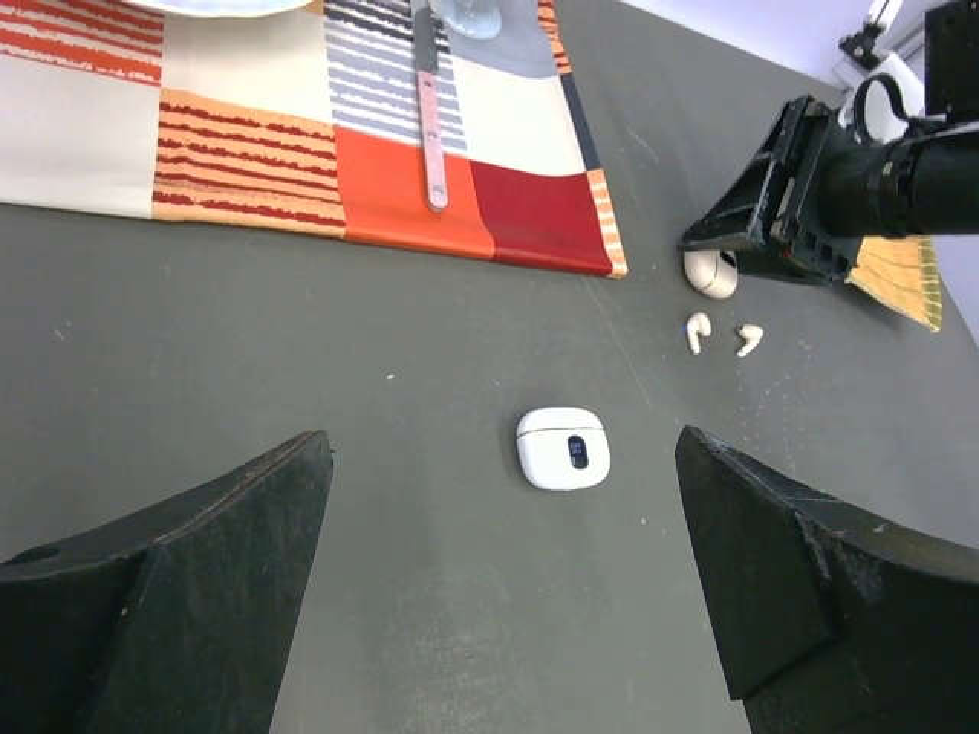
1. In this image, is the white earbud at column 698, row 324 less than 10 cm from the tips of the fingers? Answer in JSON.
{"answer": false}
2. Is the charging case at column 562, row 444 still farther away than 7 cm along the line the tool tip is pointing? Answer in JSON.
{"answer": true}
3. Must the jaws be moved left so they line up with the charging case at column 562, row 444? Answer in JSON.
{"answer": false}
